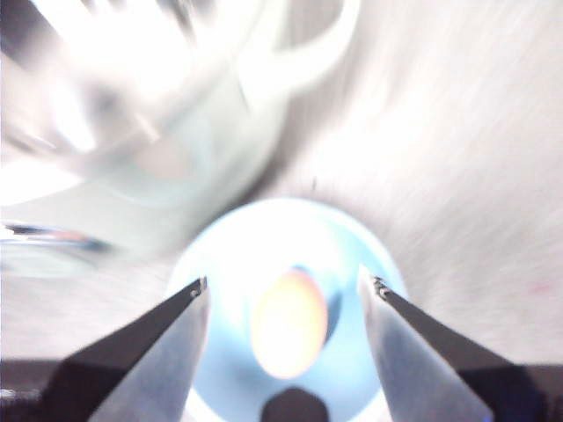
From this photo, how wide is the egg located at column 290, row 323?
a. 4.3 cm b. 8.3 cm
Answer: a.
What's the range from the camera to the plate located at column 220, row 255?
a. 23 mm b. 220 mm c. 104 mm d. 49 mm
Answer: b.
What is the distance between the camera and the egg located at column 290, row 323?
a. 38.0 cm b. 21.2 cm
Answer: b.
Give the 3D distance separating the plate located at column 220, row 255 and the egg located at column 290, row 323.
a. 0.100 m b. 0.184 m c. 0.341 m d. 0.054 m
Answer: d.
